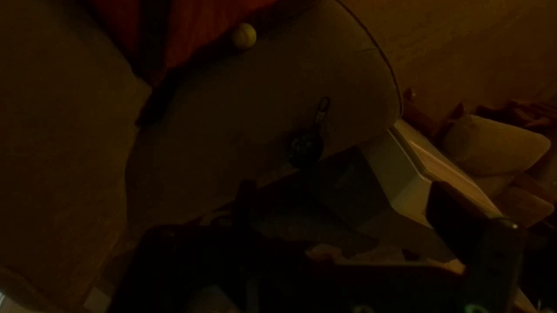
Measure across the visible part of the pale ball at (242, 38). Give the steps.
True size: about 6.2 cm
Edge pixels: (235, 46), (253, 27)
Size in the image = sqrt((253 - 235)^2 + (46 - 27)^2) = 26 px
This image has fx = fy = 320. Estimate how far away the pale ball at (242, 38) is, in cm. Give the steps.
Distance from the camera = focal length * true size / size in the image = 320 * 6.2 / 26 = 76.3 cm
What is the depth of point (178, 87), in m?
0.755
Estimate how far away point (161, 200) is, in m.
0.724
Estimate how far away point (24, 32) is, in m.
0.488
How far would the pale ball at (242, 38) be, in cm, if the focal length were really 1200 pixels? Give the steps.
Distance from the camera = focal length * true size / size in the image = 1200 * 6.2 / 26 = 286.2 cm
